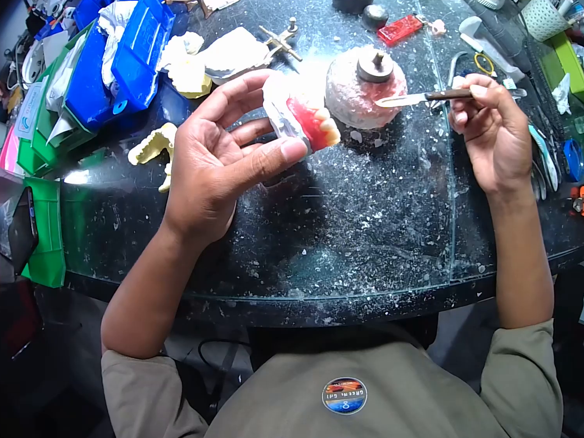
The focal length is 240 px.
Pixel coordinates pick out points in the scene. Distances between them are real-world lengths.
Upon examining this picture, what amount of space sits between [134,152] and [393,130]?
0.907 ft

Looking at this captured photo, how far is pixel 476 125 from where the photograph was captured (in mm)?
174

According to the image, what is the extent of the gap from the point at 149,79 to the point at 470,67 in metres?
0.410

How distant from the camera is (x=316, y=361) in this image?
276mm

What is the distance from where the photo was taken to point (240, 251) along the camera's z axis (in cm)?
23.1

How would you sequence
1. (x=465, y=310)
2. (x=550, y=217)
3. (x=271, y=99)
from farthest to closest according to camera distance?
1. (x=465, y=310)
2. (x=550, y=217)
3. (x=271, y=99)

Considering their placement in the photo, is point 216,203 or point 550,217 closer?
point 216,203

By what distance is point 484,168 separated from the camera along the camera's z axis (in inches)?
6.61

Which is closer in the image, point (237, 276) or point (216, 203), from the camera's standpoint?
point (216, 203)

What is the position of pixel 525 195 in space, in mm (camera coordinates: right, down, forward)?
(205, -19, 136)

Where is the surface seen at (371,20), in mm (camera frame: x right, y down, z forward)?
(81, -227, 192)

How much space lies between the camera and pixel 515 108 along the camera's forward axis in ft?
0.356

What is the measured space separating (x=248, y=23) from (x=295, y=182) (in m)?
0.214

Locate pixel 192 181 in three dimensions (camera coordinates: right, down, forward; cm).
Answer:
(-6.3, -2.3, 14.1)

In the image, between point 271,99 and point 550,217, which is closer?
point 271,99

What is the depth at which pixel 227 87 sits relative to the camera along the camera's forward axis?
0.153m

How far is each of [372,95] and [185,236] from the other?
0.176m

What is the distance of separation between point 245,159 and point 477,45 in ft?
1.152

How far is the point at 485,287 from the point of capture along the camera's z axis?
215mm

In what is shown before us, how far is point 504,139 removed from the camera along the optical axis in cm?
12.8

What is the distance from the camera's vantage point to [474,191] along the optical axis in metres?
0.211

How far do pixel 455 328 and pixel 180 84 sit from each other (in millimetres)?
1494

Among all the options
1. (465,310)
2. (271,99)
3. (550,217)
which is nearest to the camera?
(271,99)
